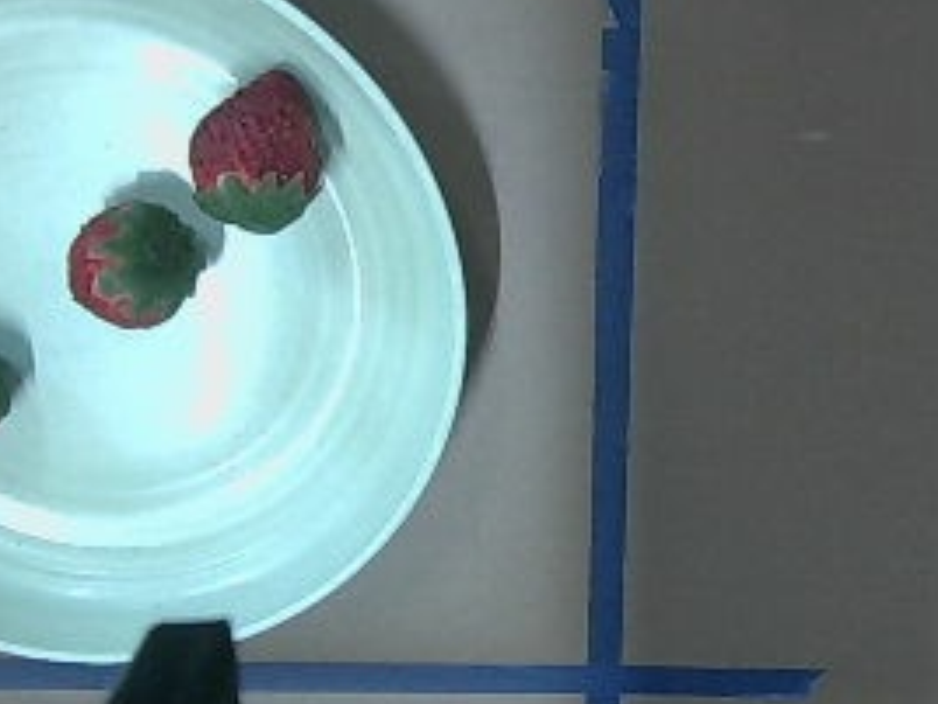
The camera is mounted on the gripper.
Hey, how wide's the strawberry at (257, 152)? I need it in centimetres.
3.4
